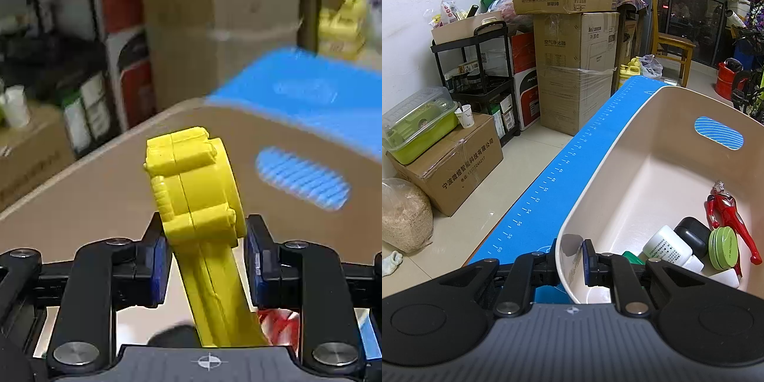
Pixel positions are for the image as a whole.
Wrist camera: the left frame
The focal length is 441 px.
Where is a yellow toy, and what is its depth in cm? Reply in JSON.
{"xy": [197, 182], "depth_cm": 11.9}
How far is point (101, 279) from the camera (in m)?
0.081
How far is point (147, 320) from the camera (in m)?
0.314
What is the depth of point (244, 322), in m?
0.114
